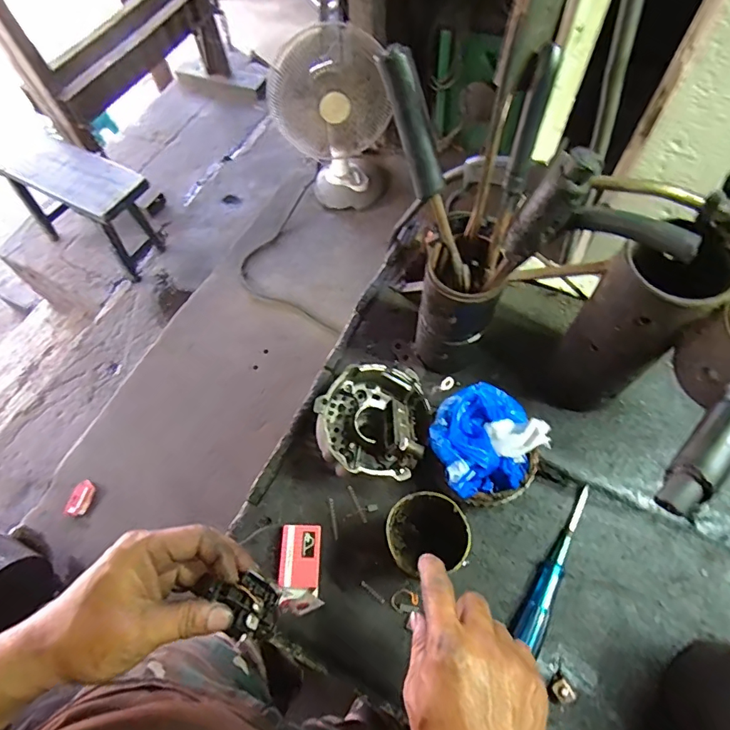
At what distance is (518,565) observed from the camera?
1.652 ft

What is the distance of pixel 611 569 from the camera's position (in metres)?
0.491

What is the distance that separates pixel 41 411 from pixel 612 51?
6.827 feet

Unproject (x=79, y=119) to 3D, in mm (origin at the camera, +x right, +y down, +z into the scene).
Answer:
(-1166, -1002, 1886)

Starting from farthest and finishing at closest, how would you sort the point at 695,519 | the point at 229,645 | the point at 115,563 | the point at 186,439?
1. the point at 186,439
2. the point at 229,645
3. the point at 695,519
4. the point at 115,563

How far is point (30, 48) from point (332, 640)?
2.346 m

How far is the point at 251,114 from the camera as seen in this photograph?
2.463 meters

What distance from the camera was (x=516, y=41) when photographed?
1.113 feet

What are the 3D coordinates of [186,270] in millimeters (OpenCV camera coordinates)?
(-798, -423, 2065)

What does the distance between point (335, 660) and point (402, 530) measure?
0.150m

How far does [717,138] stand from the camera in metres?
0.541

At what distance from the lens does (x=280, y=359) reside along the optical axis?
1588mm

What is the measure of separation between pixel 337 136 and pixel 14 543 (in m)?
1.611

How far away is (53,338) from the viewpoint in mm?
2329

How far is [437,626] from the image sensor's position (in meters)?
0.317

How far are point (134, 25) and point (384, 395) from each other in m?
2.432

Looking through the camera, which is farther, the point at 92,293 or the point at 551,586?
the point at 92,293

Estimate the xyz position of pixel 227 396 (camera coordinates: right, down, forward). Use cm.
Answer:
(-46.2, 10.6, 155.4)

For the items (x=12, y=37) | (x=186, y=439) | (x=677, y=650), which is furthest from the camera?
(x=12, y=37)

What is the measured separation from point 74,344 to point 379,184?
56.68 inches

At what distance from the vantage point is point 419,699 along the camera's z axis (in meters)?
0.307

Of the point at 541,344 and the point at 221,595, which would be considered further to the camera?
the point at 541,344

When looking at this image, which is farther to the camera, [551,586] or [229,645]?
[229,645]
